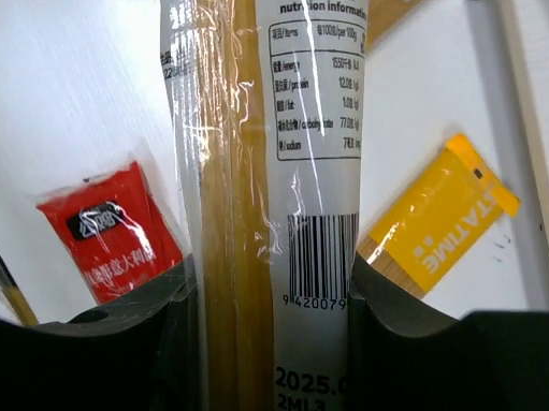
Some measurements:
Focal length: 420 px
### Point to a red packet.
column 110, row 230

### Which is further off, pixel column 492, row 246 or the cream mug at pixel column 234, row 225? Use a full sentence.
This photo doesn't show any cream mug.

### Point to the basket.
No basket in view, so I can't say.

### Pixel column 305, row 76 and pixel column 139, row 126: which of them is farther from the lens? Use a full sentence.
Between pixel column 305, row 76 and pixel column 139, row 126, the greater distance from the camera belongs to pixel column 139, row 126.

